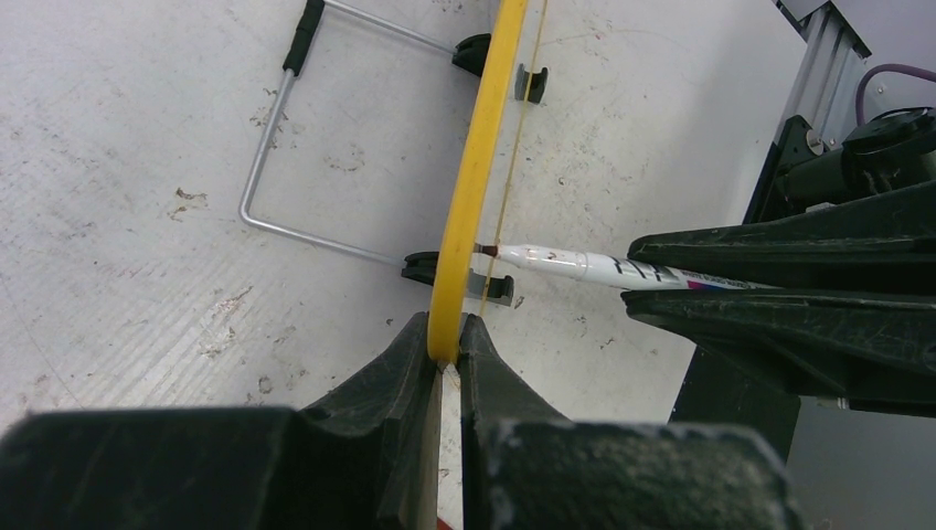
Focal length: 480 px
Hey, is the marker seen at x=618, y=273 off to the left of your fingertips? No.
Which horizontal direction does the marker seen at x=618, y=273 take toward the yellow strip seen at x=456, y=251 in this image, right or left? Left.
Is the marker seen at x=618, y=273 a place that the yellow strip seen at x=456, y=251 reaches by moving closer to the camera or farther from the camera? Farther.
